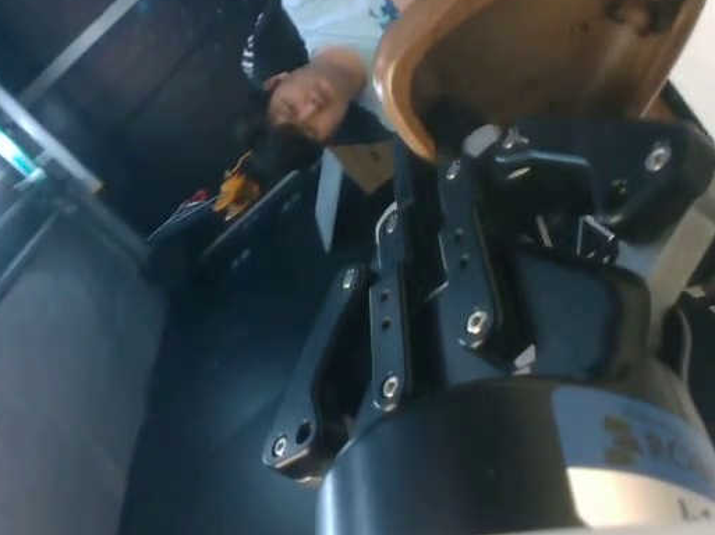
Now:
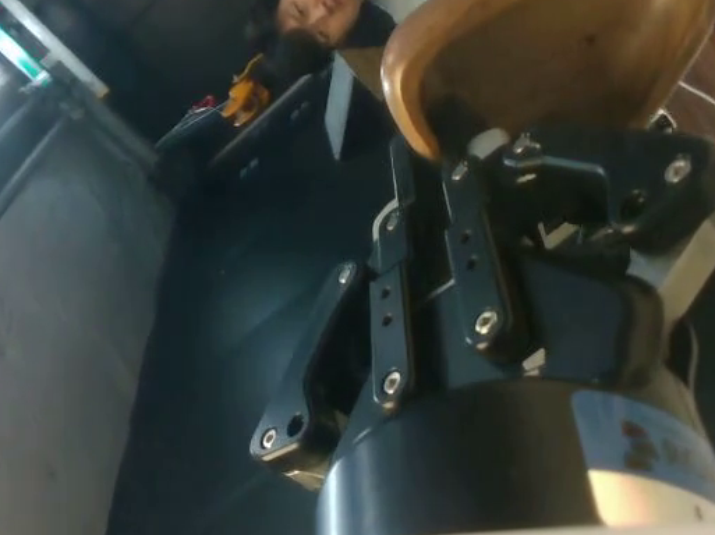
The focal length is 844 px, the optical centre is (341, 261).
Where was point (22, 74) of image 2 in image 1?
[17, 171]
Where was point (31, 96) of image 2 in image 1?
[25, 193]
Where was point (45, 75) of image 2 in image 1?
[39, 172]
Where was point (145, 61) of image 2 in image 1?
[138, 158]
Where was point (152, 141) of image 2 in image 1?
[144, 234]
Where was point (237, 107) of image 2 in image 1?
[229, 201]
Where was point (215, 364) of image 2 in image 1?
[206, 457]
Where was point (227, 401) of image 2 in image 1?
[218, 496]
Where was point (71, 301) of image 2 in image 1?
[61, 395]
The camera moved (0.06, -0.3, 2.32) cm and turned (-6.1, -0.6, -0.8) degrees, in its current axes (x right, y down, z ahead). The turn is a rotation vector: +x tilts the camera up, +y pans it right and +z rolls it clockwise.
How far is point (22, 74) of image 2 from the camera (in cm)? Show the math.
Match in image 1: (17, 171)
Lens distortion: small
With the camera's turn undone = (17, 171) rotated by (6.1, 0.6, 0.8) degrees = (23, 75)
Disparity in x = 23 - 22 = 1 px, too small to triangulate
Estimated depth ~ 454.5 cm
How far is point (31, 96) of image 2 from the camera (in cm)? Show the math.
Match in image 1: (25, 193)
Lens distortion: small
With the camera's turn undone = (25, 193) rotated by (6.1, 0.6, 0.8) degrees = (32, 97)
Disparity in x = 32 - 31 = 1 px, too small to triangulate
Estimated depth ~ 451.6 cm
